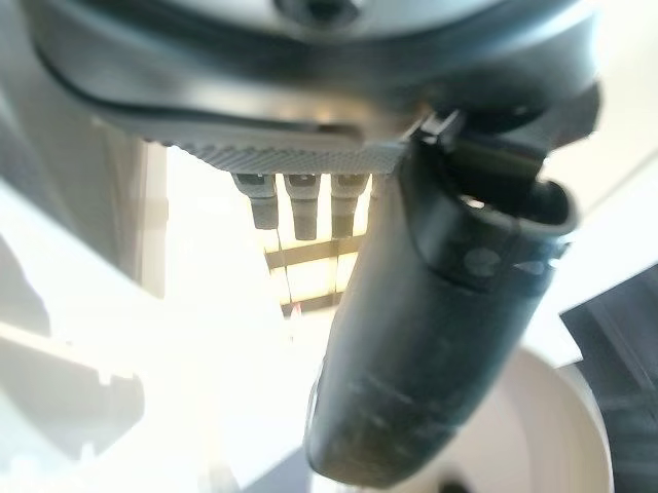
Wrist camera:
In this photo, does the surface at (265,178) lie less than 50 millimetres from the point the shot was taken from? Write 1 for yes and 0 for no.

0

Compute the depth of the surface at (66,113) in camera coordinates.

about 8.0 centimetres

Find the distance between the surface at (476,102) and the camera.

about 4.8 centimetres

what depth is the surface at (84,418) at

about 12.5 centimetres

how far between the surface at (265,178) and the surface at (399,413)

about 8.6 centimetres

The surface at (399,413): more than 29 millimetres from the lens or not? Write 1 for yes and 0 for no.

1

